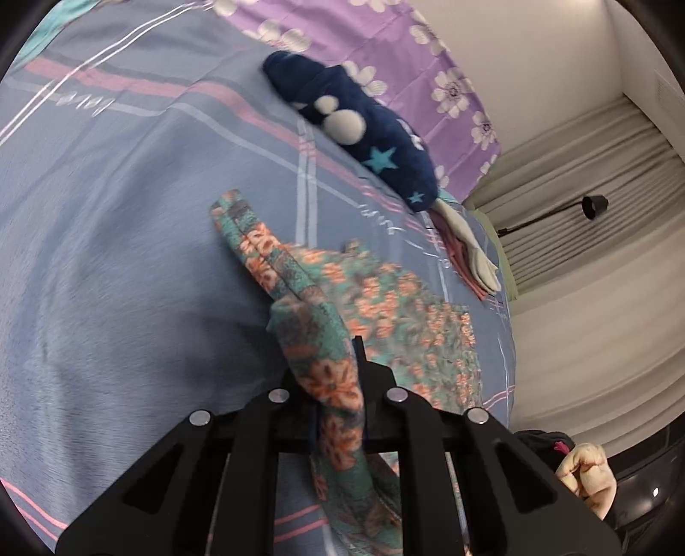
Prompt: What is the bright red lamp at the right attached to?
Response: The lamp is black, not red; it's on a thin dark arm.

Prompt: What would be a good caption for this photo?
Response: A robot gripper lifts a piece of floral fabric from a bed with a blue striped sheet.

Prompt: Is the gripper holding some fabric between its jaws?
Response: Yes, patterned fabric is pinched between the gripper's black jaws.

Prompt: In three-dimensional space, how far apart are the spot at pixel (177, 158) and the floral garment at (385, 308)? Give it in cm. No need to be exact. Leave out the unit.
Response: 20

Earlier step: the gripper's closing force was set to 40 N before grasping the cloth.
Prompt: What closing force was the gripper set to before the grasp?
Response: The gripper's closing force was set to 40 N.

Prompt: Estimate the camera's range to the purple flowered pillow at (407, 64). Give it in cm. No need to be exact. Leave out the unit.
Response: 71

